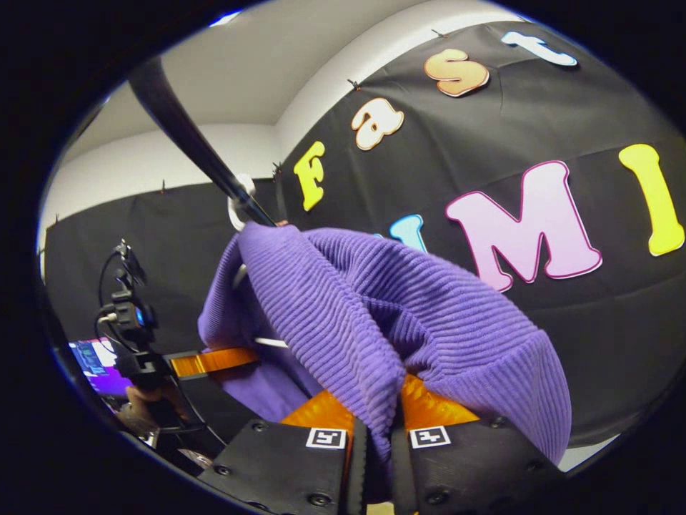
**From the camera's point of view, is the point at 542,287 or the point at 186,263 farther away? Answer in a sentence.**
Depth comparison of the point at 186,263 and the point at 542,287: the farther is the point at 186,263.

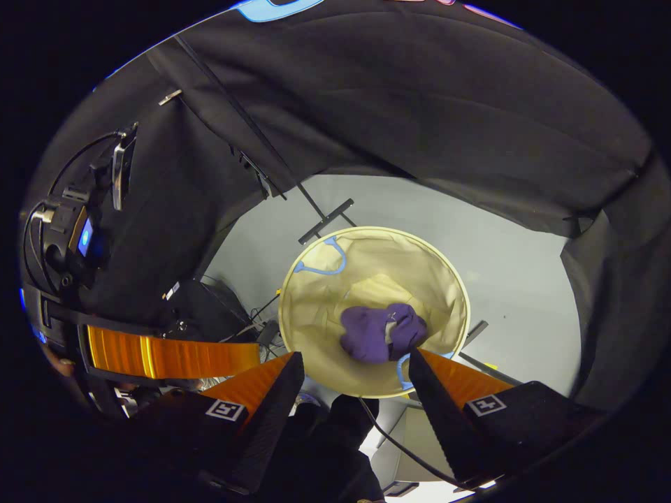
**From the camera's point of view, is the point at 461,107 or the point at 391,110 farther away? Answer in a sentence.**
Depth comparison of the point at 391,110 and the point at 461,107: the farther is the point at 391,110.

